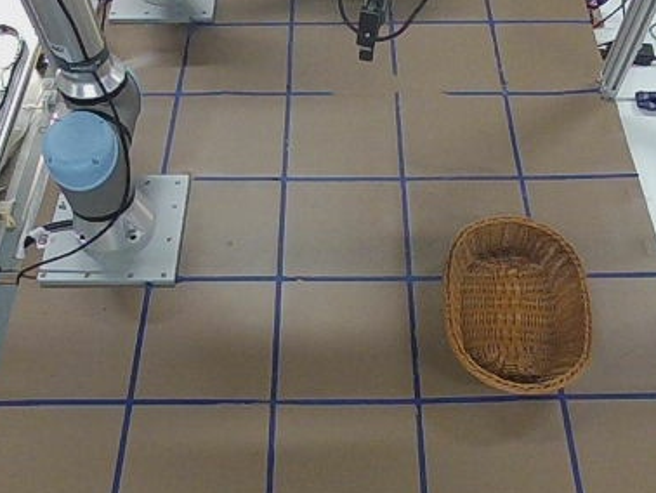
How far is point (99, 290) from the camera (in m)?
1.172
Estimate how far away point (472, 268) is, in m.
1.172
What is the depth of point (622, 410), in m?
1.051
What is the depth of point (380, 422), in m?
1.048
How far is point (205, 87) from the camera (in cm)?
143.6
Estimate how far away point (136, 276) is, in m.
1.179
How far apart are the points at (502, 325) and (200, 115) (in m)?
0.789
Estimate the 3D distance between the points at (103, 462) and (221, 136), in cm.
71.2
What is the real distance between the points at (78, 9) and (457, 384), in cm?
82.7
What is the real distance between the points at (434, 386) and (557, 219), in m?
0.438
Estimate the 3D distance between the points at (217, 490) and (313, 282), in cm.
40.5
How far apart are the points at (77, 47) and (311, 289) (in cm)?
54.2
